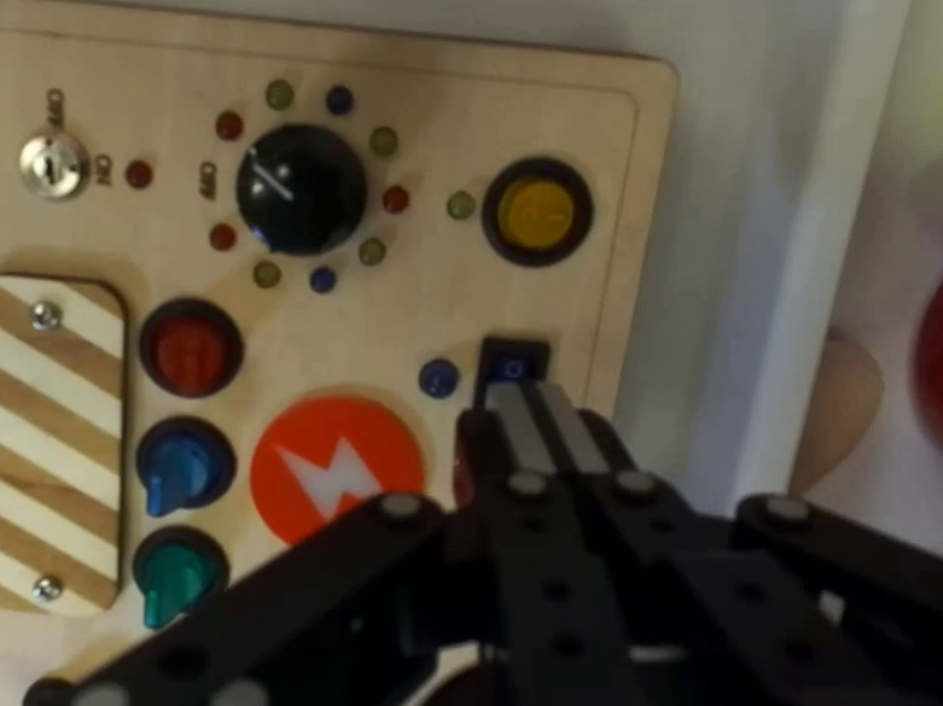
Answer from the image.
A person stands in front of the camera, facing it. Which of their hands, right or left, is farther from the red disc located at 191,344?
left
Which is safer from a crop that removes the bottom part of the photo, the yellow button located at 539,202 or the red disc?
the yellow button
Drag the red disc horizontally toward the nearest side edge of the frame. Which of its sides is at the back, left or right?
right
